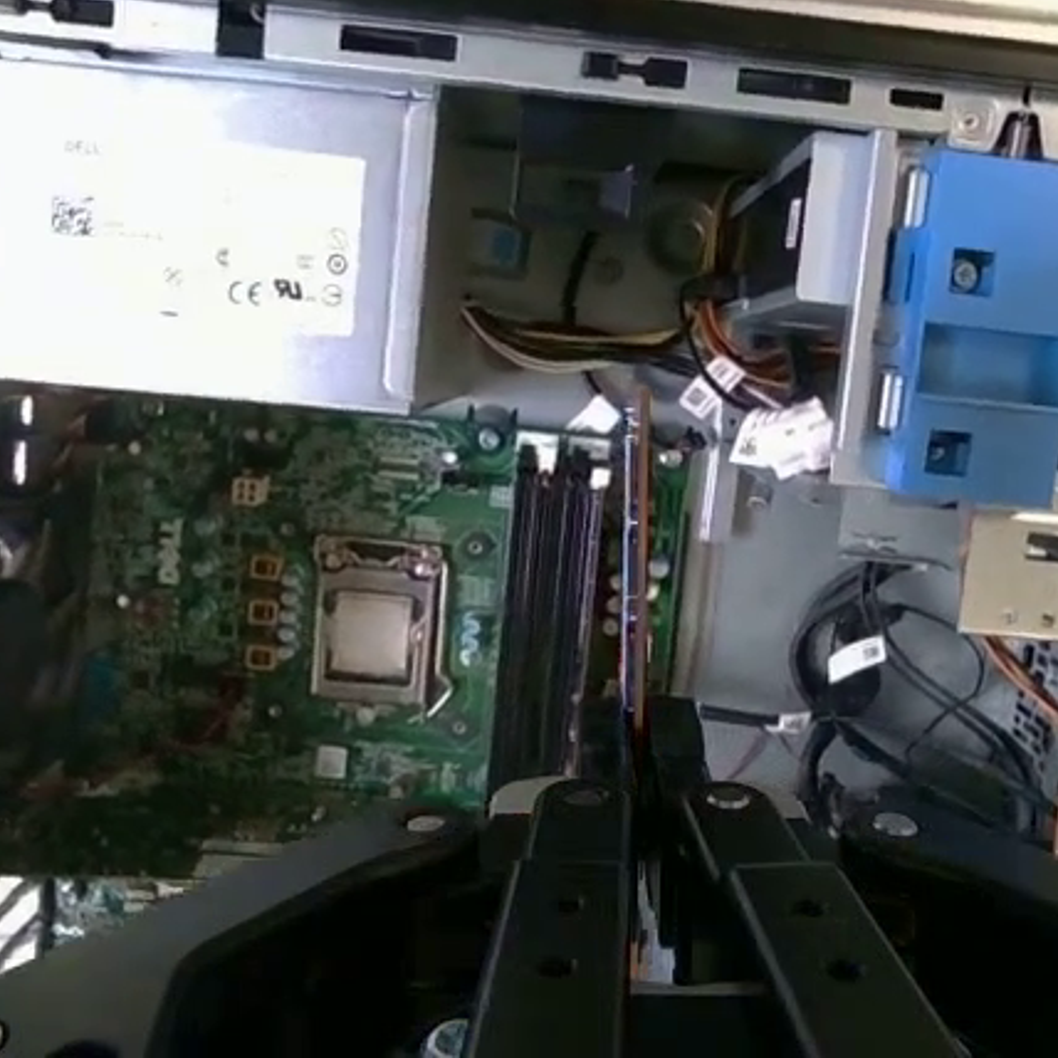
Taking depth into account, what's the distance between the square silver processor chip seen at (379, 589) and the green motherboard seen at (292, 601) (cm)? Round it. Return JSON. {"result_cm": 3}
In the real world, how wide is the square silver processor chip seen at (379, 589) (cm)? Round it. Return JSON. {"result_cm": 5}
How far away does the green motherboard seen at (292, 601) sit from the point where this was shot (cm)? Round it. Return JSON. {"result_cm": 39}
